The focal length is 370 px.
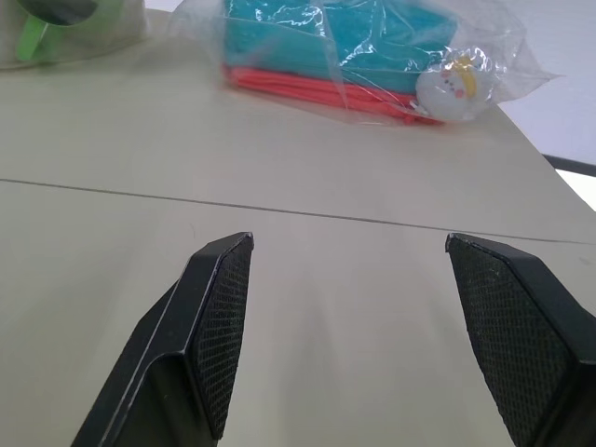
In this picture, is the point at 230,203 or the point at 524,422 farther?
the point at 230,203

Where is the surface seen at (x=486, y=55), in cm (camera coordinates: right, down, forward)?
(18.6, -16.1, 35.0)

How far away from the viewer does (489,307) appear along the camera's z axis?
79mm

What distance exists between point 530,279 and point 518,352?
1.4 cm

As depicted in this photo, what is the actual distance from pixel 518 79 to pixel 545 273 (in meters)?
0.34

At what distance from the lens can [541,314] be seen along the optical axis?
0.06m

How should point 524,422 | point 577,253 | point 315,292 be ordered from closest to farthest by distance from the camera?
point 524,422 < point 315,292 < point 577,253

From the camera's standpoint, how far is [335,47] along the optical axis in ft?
1.09

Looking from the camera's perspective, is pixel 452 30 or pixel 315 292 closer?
pixel 315 292

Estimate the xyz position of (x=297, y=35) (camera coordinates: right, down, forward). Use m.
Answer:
(0.005, -0.164, 0.321)

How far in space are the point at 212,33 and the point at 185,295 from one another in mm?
322

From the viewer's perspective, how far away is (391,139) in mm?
364

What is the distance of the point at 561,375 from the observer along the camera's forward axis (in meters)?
0.06

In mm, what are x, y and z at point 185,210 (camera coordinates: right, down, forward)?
(-64, -8, 222)

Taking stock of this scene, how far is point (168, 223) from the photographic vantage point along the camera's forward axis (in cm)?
21.1

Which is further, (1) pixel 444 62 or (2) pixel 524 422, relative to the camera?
(1) pixel 444 62

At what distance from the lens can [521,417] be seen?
67 millimetres

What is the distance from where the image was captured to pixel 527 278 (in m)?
0.07

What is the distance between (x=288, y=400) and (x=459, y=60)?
35.5 cm

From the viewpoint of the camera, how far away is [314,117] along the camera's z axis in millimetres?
371

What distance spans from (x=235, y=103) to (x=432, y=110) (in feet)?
0.64

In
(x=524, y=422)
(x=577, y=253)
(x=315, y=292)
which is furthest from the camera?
(x=577, y=253)
